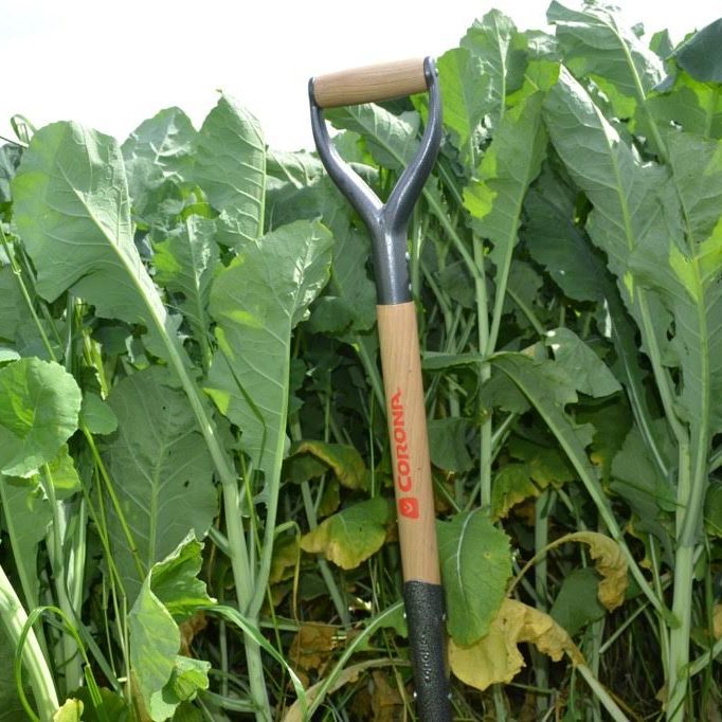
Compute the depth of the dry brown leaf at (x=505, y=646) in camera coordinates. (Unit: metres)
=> 1.7 meters.
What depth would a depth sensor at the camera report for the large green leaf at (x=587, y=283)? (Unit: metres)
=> Estimated at 1.7 meters.
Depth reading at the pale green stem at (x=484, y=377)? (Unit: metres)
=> 1.7 meters, roughly.
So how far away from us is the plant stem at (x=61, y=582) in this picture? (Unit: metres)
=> It's 1.6 meters away.
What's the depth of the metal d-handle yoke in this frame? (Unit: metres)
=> Approximately 1.6 meters.
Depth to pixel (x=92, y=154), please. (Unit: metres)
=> Roughly 1.6 meters.
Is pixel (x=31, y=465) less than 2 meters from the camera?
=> Yes
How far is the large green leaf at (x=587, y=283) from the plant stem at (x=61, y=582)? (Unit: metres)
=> Straight line: 0.6 meters.
